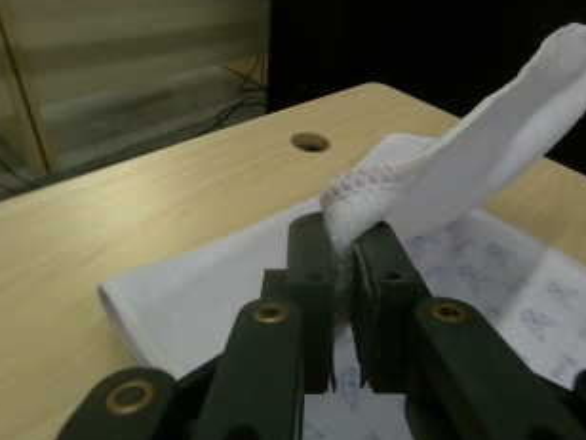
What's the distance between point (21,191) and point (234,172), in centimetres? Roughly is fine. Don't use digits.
One hundred eighteen centimetres.

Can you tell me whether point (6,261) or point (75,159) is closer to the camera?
Point (6,261).

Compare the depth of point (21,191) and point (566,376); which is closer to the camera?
Point (566,376).

